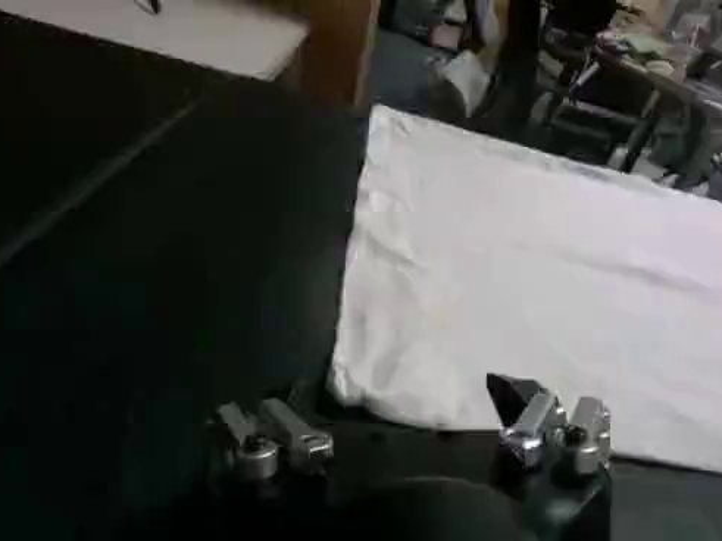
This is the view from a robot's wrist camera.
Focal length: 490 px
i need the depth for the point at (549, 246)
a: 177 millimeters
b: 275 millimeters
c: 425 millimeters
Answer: c
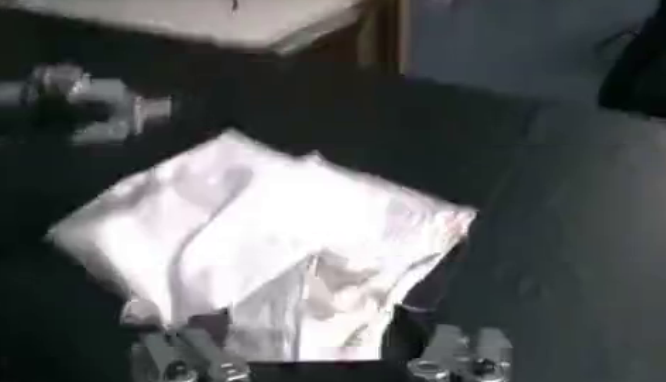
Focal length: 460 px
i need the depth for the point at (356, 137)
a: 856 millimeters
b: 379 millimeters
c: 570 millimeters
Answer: c
